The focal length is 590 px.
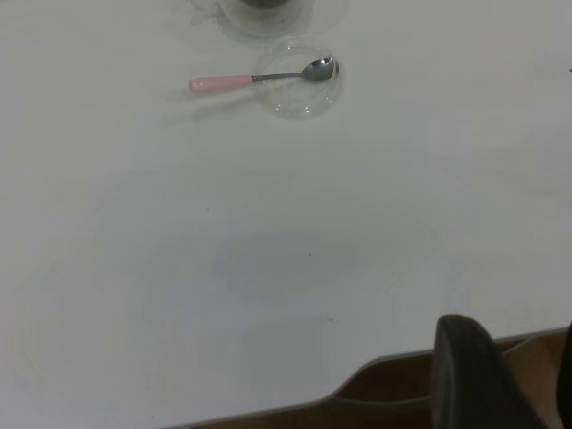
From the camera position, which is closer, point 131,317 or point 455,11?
point 131,317

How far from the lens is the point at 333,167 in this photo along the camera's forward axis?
537 millimetres

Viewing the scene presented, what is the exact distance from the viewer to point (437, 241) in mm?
500

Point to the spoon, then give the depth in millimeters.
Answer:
(233, 82), 580 millimeters

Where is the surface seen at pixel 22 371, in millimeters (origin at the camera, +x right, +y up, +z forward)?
(-208, -124, 470)

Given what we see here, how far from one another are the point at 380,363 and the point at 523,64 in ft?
1.057

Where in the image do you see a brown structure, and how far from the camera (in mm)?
[383, 417], 1188 mm

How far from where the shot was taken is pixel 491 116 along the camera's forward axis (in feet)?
1.807

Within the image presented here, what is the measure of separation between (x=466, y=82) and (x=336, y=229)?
199 millimetres

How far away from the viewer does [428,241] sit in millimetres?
500

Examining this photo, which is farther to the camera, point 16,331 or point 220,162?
point 220,162

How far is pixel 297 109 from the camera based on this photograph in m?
0.566

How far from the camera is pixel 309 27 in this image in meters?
0.609

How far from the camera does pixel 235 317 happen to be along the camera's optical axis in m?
0.480

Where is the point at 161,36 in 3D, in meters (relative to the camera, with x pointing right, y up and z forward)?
(-0.128, 0.184, 0.615)

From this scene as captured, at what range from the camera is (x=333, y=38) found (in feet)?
1.971

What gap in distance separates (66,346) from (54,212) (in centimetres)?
12.5

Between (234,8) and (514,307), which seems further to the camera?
(234,8)

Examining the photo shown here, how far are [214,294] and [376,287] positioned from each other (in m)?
0.135
